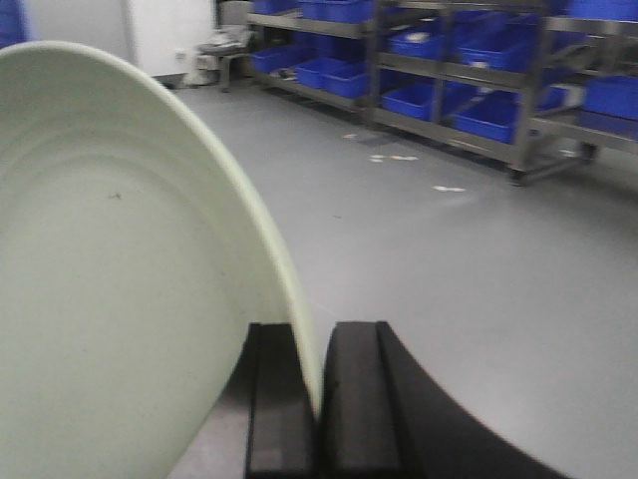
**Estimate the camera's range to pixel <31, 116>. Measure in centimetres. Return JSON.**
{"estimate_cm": 17.0}

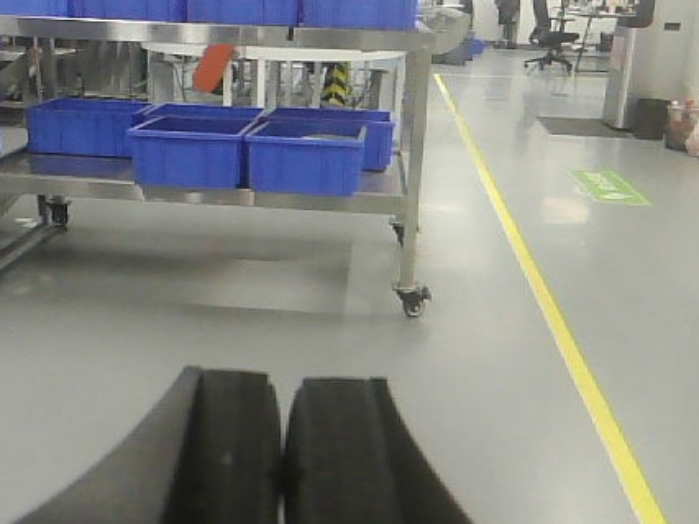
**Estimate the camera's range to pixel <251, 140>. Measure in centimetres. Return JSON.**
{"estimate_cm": 233.0}

